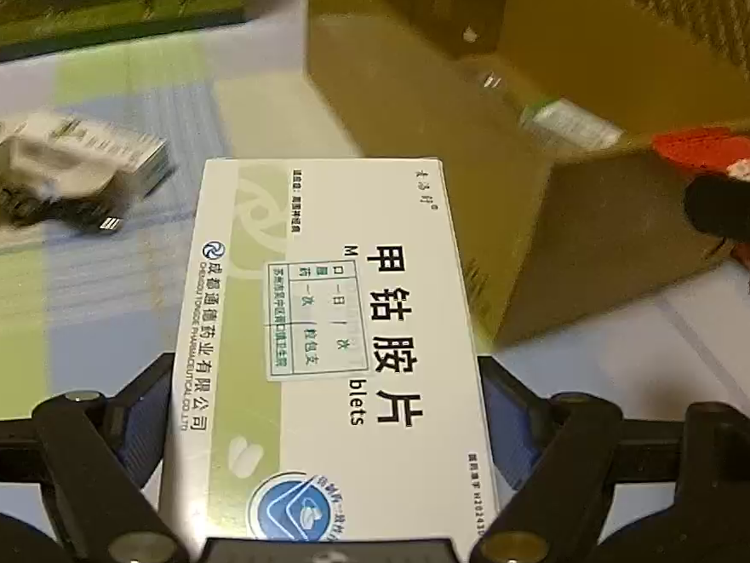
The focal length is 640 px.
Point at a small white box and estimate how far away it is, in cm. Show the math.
Location: (324, 395)
Edge pixels: (176, 353), (475, 360)
Apparent span = √((475 − 176)² + (360 − 353)²) = 299 px
Real span ≈ 6.7 cm
Depth = focal length × real span ÷ apparent span = 640 × 6.7 ÷ 299 = 14.3 cm
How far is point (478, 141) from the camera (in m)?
0.31
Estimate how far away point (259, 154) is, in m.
0.48
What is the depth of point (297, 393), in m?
0.13
